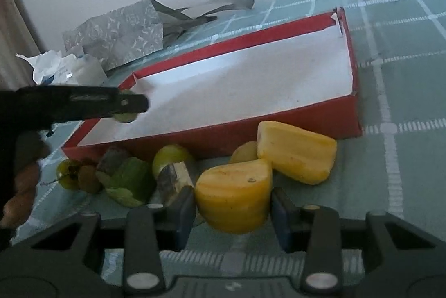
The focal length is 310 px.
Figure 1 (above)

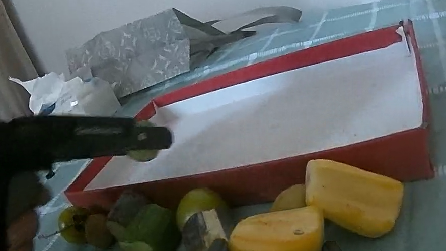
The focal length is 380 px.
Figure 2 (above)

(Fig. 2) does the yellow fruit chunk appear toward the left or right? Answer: right
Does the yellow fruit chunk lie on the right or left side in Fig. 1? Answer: right
